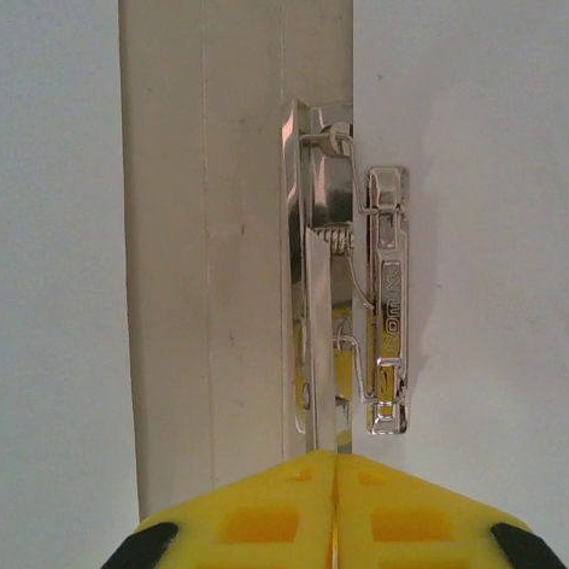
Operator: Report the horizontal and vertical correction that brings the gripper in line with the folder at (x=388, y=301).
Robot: 1.3 cm right and 2.0 cm up
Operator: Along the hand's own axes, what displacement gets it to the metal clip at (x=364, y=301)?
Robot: 0.7 cm right, 2.0 cm up and 3.7 cm forward
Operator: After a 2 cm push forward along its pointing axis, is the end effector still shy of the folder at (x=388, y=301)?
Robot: yes
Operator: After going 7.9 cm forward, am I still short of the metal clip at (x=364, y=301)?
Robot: no
